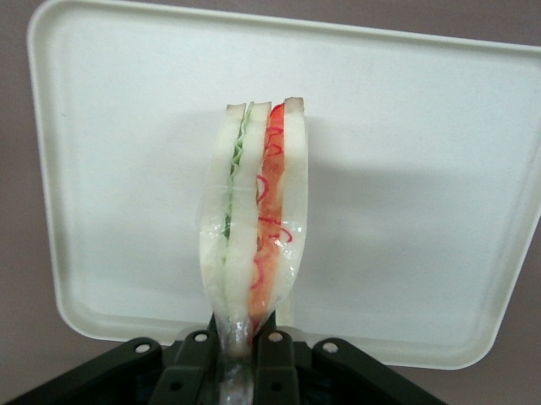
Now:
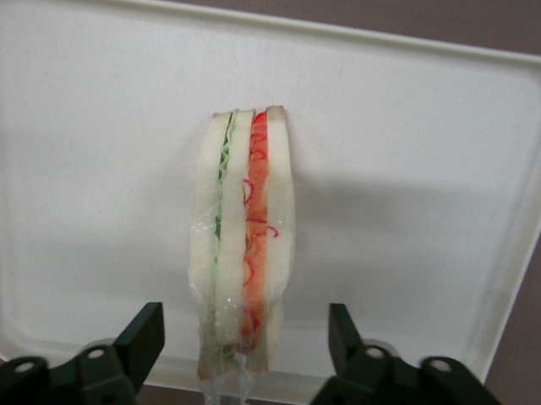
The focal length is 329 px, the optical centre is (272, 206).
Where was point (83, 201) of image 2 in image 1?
[143, 189]
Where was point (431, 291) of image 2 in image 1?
[450, 257]
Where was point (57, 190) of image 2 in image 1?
[120, 180]
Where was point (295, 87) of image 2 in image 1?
[330, 81]
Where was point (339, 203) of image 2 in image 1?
[369, 183]
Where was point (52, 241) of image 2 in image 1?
[116, 226]
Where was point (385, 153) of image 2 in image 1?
[410, 137]
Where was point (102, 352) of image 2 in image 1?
on the gripper
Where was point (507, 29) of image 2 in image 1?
[517, 23]
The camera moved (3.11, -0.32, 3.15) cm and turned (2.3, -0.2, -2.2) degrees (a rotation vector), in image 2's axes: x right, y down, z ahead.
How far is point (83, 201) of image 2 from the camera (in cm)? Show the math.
In image 1: (143, 189)
Lens distortion: small
With the camera's turn undone = (143, 189) rotated by (-2.3, 0.2, 2.2) degrees = (145, 197)
Parallax in x = 145 - 83 = 62 px
Pixels from centre = 145 - 272 = -127 px
Depth = (focal length × move right - pixels from centre × move ahead) / parallax = (329 × 3.11 - (-127) × 3.15) / 62 = (1023.19 - (-400.05)) / 62 = 1423.24 / 62 = 23.0 cm
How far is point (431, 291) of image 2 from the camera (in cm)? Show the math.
In image 1: (450, 257)
Lens distortion: small
With the camera's turn undone = (450, 257) rotated by (-2.3, 0.2, 2.2) degrees = (450, 278)
Parallax in x = 450 - 431 = 19 px
Pixels from centre = 450 - 272 = 178 px
Depth = (focal length × move right - pixels from centre × move ahead) / parallax = (329 × 3.11 - 178 × 3.15) / 19 = (1023.19 - 560.7) / 19 = 462.49 / 19 = 24.3 cm
